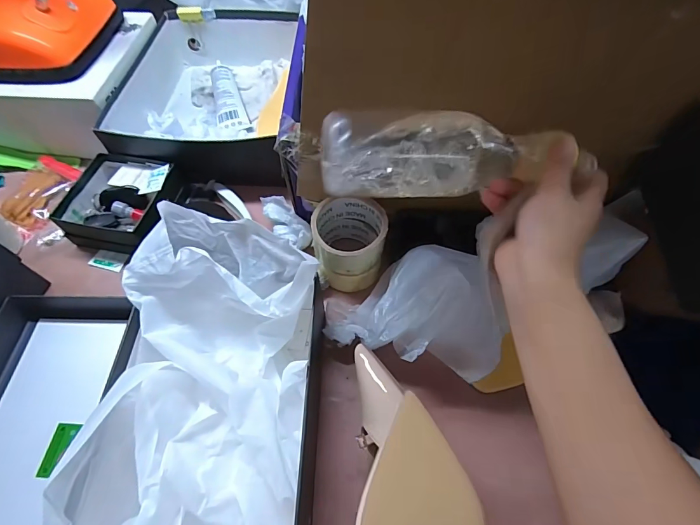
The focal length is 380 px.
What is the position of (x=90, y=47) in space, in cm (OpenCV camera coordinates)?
(-38.0, -31.4, 55.2)

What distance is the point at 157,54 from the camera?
0.625 meters

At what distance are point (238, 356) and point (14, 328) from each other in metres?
0.290

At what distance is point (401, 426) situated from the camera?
0.856ft

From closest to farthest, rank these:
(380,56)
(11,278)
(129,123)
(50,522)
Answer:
(50,522)
(380,56)
(11,278)
(129,123)

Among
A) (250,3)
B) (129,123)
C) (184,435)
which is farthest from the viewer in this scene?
(250,3)

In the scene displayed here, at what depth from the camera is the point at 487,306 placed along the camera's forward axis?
327 mm

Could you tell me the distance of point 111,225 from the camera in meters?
0.491

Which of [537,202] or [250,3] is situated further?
[250,3]

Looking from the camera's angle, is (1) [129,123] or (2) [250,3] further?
(2) [250,3]

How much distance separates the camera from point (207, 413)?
0.329 meters

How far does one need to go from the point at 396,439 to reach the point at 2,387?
441 mm

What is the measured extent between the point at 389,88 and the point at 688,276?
322 millimetres

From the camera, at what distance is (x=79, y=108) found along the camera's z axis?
565mm

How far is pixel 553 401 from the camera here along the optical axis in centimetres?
24.3

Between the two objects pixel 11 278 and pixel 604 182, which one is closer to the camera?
pixel 604 182

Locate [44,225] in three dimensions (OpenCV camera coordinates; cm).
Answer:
(-43.9, -5.3, 54.0)

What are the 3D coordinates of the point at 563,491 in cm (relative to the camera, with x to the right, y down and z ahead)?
(13.7, 14.8, 24.3)

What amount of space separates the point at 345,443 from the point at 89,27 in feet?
2.183

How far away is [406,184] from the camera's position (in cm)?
27.1

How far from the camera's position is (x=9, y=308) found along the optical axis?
42.9 centimetres

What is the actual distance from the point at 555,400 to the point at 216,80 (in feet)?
2.231

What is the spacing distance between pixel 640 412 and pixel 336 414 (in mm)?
265
